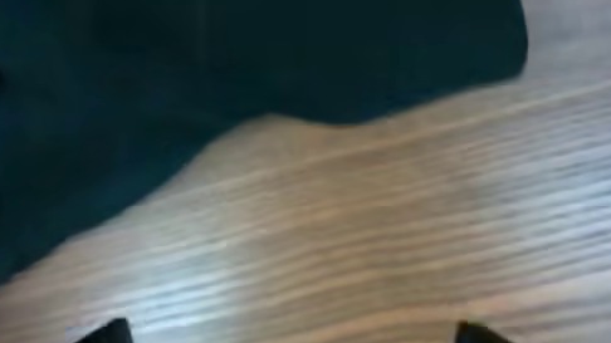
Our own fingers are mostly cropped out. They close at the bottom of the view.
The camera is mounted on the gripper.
### The garment at (89,65) — how far ahead of the fingertips along the approach axis? A rough figure will do. Write numbers in words.
thirteen centimetres

### Is the garment at (89,65) on the gripper's right or left side?
left

### According to the camera on the gripper, do we move up or down to point at the garment at (89,65)?
up

